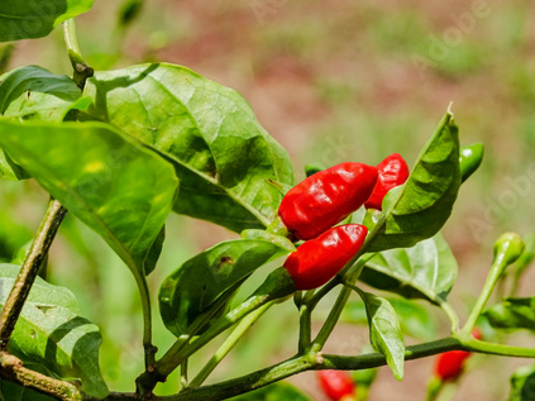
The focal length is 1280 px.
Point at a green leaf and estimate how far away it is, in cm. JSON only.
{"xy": [199, 139], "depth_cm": 28.5}
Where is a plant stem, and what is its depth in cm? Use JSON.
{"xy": [232, 318], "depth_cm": 26.4}
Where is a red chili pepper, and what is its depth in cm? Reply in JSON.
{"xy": [326, 199], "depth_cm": 27.0}
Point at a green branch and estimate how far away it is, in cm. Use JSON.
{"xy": [264, 378], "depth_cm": 26.5}
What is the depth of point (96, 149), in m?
0.218
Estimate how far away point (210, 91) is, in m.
0.283
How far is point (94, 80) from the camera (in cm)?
27.1
